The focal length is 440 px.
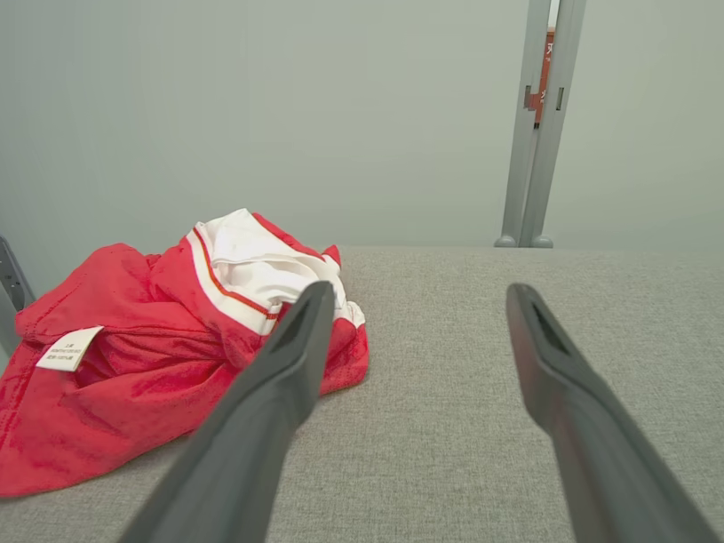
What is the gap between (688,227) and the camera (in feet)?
2.40

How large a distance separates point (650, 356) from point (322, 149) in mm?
581

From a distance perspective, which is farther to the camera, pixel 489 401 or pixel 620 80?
pixel 620 80

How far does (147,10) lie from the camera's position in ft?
2.15

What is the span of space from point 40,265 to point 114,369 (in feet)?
2.60

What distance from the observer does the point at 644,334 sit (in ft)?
1.06

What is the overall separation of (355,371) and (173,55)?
2.042 ft

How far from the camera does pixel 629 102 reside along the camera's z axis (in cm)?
64.2

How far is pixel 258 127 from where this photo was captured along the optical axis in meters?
0.73

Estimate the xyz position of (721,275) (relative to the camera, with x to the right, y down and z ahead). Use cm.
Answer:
(36.9, 0.4, 40.4)

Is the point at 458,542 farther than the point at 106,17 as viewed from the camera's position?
No

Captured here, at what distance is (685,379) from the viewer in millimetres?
281

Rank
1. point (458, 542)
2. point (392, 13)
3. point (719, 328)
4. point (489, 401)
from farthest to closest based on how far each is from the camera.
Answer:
1. point (392, 13)
2. point (719, 328)
3. point (489, 401)
4. point (458, 542)

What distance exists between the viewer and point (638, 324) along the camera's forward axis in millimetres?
335

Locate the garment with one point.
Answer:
(131, 367)

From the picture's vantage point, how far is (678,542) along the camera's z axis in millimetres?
49

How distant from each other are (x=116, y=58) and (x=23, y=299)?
519 mm

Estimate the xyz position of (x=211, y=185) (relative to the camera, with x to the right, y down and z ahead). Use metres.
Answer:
(-0.260, -0.151, 0.787)
